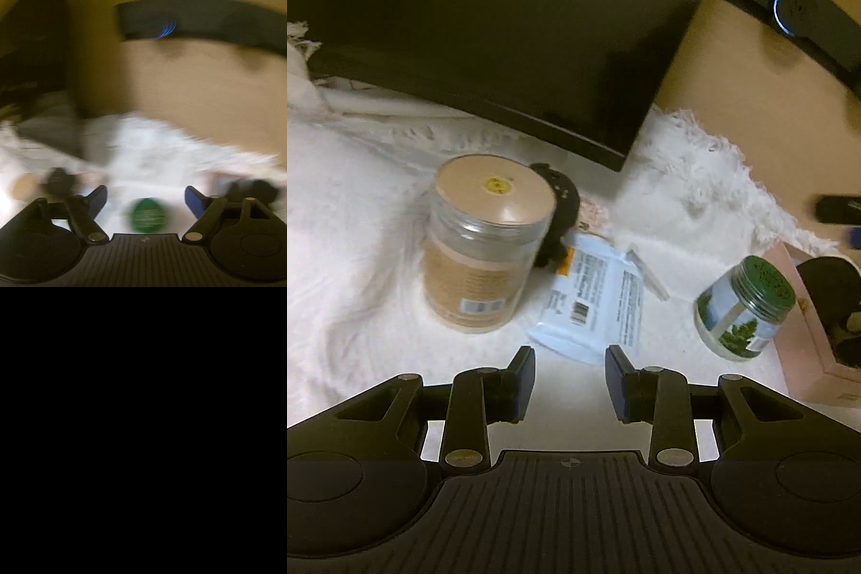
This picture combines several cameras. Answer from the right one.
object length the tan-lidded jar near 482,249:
11.9cm.
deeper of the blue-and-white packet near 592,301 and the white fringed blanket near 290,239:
The blue-and-white packet.
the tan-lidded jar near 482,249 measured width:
6.8cm.
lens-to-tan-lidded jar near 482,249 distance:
19.5cm.
